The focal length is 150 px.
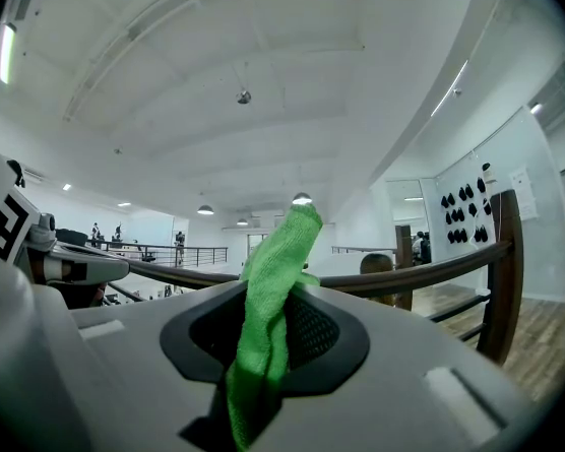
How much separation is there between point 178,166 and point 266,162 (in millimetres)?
2778

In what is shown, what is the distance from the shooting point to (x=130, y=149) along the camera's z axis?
107.83 inches

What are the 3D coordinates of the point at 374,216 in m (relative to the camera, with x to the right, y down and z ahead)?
(1.879, -0.154, 2.920)

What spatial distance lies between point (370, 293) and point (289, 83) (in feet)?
9.803

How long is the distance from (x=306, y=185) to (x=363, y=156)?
3173 millimetres

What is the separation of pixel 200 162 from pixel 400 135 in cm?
462.1

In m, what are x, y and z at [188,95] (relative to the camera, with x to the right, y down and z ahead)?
(-1.662, -2.303, 1.871)

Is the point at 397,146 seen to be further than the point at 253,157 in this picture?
No

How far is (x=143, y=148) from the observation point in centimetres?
289.3

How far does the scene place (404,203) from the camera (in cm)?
296.1

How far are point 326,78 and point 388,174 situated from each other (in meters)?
2.242

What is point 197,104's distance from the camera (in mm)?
2091

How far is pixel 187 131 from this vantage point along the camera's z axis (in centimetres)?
271.1

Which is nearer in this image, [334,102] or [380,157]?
[380,157]

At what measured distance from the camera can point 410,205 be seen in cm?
292.9

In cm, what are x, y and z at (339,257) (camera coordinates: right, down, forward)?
(77.5, 43.2, 203.3)

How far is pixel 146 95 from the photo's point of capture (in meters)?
1.578

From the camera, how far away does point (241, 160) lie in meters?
4.023

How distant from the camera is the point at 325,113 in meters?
2.599

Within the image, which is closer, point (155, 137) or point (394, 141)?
point (394, 141)

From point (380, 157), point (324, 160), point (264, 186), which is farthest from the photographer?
point (264, 186)

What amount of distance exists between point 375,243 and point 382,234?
31.6 centimetres

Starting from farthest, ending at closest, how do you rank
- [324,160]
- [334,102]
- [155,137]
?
1. [324,160]
2. [155,137]
3. [334,102]
